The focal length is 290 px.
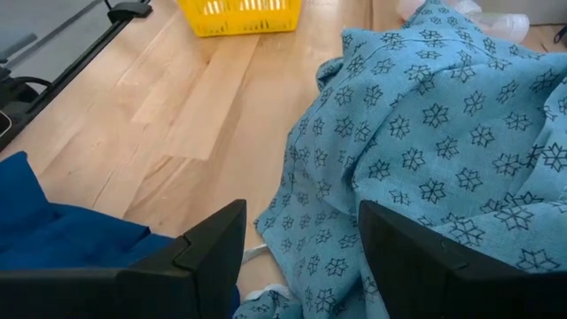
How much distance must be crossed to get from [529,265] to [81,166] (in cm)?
28.8

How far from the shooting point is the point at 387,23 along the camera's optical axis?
0.36 metres

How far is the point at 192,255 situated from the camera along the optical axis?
6.2 centimetres

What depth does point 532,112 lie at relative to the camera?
0.11 metres

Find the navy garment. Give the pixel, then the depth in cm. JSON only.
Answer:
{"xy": [53, 231], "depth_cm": 18.0}

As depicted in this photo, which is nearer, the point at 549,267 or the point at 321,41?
the point at 549,267

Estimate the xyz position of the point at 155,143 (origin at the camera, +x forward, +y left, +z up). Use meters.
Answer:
(0.251, 0.110, 0.017)

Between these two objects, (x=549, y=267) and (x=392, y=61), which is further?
(x=392, y=61)

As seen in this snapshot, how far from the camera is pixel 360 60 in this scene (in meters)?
0.11

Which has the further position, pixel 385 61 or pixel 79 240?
pixel 79 240

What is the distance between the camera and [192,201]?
0.21m

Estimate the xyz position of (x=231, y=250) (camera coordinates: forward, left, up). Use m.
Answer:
(0.081, 0.014, -0.024)

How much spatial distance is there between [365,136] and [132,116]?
24.4 cm

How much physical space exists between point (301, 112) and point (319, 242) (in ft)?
0.51

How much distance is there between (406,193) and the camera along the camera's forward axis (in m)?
0.11

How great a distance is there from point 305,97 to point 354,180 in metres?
0.18

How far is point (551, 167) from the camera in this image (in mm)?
93

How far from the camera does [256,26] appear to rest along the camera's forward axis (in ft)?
1.13
